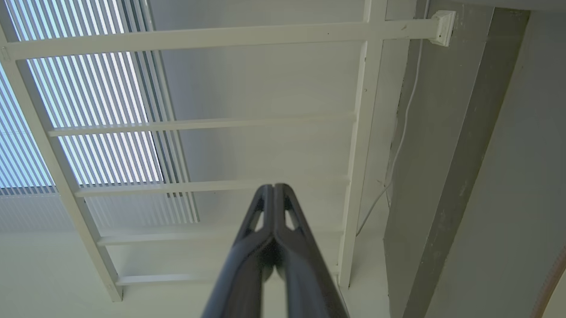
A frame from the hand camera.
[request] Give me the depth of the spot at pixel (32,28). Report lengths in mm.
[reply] 758 mm.
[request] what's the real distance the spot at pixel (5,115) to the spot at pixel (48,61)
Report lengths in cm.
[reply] 36.4 cm.
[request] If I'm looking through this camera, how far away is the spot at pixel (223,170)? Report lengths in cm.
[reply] 110.8 cm.
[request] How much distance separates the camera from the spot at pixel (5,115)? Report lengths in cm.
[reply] 96.6 cm.
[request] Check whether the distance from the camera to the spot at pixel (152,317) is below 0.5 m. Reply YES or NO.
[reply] NO.
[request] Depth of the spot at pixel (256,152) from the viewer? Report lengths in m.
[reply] 1.085 m.
